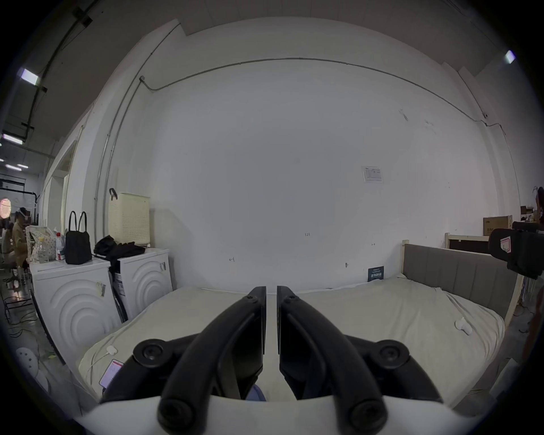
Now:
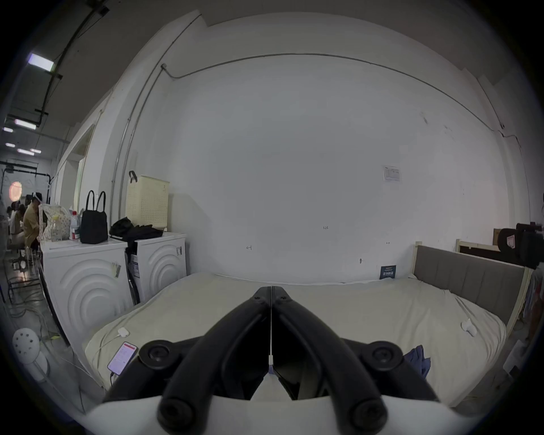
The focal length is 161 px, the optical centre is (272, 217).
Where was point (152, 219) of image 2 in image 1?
[134, 235]
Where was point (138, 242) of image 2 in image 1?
[121, 260]
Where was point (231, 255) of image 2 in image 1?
[214, 267]
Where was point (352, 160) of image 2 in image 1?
[330, 163]
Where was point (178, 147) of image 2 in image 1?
[158, 161]
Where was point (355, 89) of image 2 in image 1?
[332, 92]
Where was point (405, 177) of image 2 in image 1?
[386, 177]
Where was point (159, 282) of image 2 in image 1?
[145, 299]
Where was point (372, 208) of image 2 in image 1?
[354, 210]
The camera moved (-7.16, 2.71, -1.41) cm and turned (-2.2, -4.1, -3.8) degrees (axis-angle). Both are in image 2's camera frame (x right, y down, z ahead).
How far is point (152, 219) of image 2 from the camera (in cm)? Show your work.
In image 1: (134, 235)
Lens distortion: too large to triangulate
Depth by eye ~ 117.3 cm
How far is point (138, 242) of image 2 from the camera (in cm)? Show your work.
In image 1: (121, 260)
Lens distortion: too large to triangulate
Depth by eye ~ 80.0 cm
